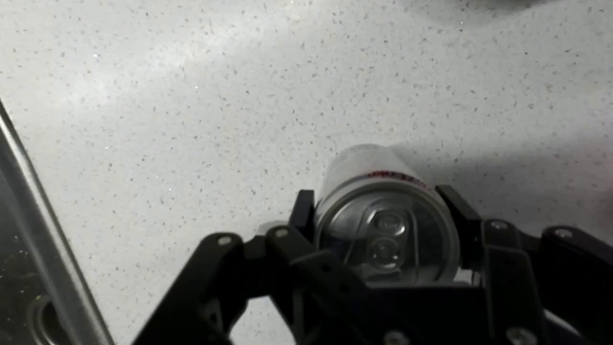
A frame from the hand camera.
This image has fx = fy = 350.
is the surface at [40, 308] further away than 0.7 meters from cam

No.

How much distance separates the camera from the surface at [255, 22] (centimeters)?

I'd say 24.9 centimeters.

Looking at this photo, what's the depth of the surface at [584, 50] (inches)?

It's 8.7 inches away.

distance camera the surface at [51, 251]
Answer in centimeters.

About 31.7 centimeters.

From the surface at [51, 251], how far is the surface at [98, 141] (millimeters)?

Looks like 116 millimeters.

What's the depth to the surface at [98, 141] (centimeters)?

I'd estimate 29.0 centimeters.

